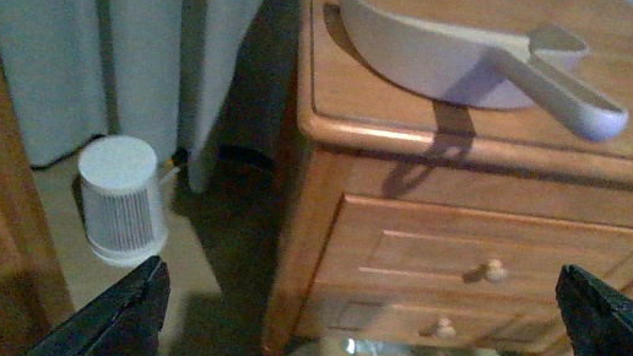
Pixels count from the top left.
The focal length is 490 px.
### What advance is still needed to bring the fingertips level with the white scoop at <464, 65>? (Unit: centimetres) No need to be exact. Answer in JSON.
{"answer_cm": 29}

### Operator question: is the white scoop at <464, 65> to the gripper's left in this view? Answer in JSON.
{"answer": false}

